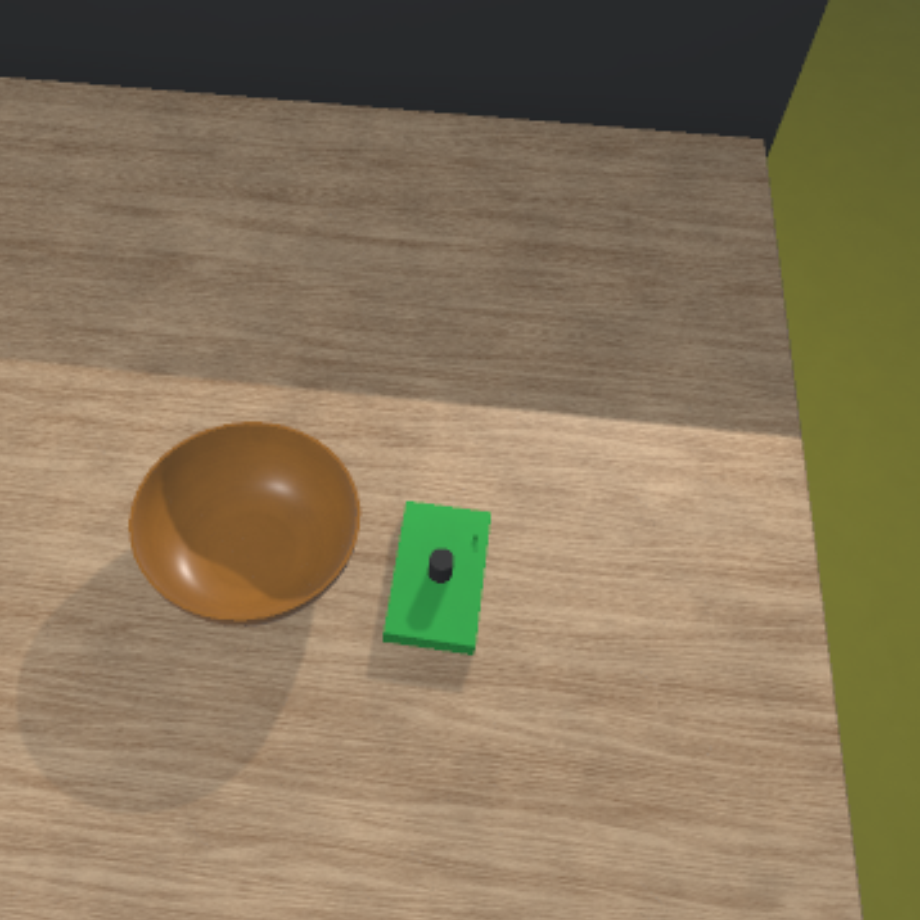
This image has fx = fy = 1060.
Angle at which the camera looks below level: 56 degrees
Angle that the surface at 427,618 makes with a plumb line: 90 degrees
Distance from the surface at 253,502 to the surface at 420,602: 170 mm
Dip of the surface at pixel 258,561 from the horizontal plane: 0 degrees
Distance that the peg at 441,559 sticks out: 22 mm
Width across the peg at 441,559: 19 mm
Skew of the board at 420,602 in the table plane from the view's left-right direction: 83 degrees
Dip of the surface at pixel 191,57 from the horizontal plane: 90 degrees
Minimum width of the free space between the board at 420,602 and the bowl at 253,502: 40 mm
